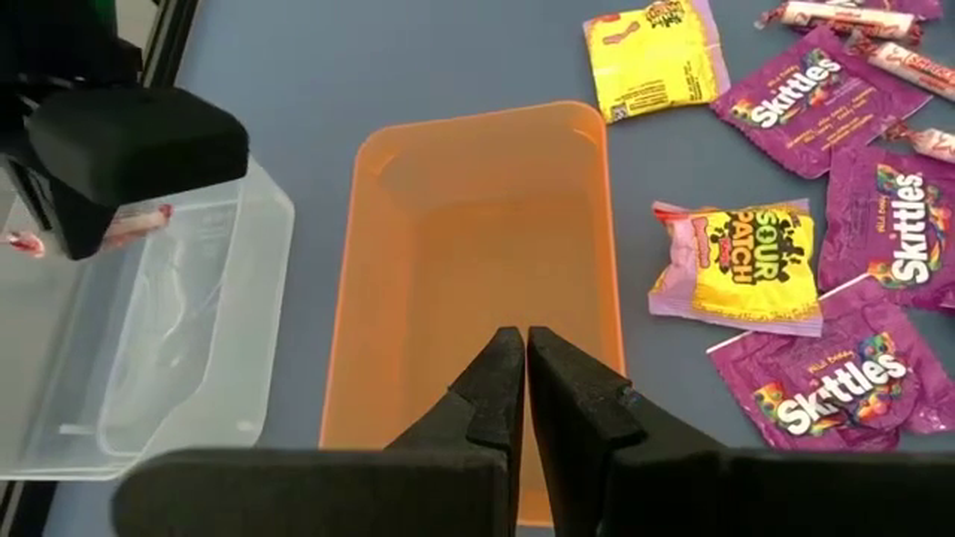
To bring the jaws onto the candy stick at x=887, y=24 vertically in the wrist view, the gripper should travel 9.4 centimeters up.
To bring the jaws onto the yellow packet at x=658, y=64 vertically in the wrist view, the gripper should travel 7.5 centimeters up.
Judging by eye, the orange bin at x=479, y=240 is 29.2 centimeters from the camera.
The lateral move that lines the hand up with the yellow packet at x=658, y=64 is 9.7 centimeters to the right.
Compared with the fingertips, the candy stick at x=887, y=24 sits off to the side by 21.5 centimeters to the right.
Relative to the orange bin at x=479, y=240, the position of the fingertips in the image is lower.
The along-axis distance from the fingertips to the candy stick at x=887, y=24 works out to 20.1 centimeters.
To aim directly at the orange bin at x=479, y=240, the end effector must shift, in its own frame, down.
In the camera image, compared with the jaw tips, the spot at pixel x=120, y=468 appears lower.
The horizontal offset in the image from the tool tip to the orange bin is 1.1 centimeters to the left.
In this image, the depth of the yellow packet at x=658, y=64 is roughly 29.2 centimeters.
